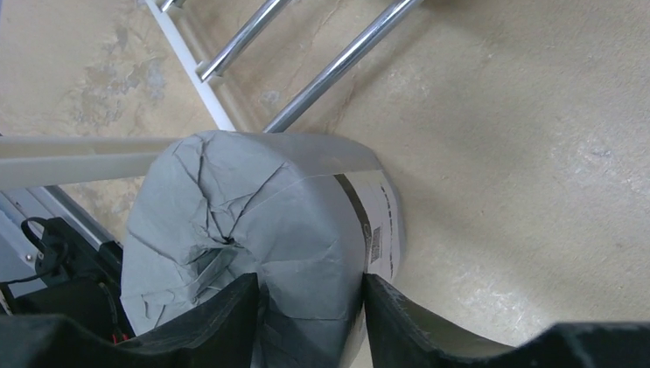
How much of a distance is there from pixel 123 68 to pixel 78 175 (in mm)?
214

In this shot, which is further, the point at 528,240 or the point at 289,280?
the point at 528,240

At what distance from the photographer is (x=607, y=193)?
0.593 feet

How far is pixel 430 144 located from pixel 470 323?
103 millimetres

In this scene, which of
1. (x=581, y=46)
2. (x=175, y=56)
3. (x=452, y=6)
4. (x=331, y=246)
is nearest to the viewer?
(x=331, y=246)

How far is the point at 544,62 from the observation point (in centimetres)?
18.6

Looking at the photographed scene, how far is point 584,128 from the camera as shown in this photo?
18.2cm

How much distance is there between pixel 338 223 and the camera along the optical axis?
0.118 meters

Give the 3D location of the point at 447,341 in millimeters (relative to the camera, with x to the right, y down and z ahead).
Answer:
(24, 31, 74)

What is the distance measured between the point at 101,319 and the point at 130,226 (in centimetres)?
22.5

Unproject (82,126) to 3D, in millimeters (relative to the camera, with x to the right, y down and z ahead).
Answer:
(-222, -53, 340)

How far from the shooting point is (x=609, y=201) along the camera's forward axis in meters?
0.181

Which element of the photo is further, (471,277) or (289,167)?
(471,277)

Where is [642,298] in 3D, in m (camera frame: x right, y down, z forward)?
(0.149, 0.054, 0.179)

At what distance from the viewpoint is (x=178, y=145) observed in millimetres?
130

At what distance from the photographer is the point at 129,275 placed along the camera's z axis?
144mm

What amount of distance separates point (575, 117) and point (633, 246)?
0.066m

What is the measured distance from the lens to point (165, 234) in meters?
0.134

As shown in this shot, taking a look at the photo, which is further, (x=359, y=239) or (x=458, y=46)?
(x=458, y=46)

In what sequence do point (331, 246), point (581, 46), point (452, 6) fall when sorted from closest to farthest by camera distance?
point (331, 246), point (581, 46), point (452, 6)

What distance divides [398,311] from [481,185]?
0.422ft

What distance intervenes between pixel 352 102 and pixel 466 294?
12.9 centimetres

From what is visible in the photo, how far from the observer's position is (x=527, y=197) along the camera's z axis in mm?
195
